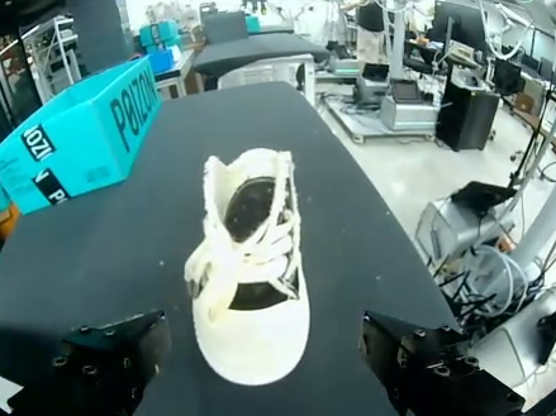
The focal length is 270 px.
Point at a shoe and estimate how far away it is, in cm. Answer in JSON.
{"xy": [246, 282], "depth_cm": 18.7}
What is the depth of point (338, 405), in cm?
17.0
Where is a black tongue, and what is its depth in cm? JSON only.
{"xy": [248, 209], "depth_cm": 23.2}
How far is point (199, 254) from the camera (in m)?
0.21
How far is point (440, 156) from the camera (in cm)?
169.5
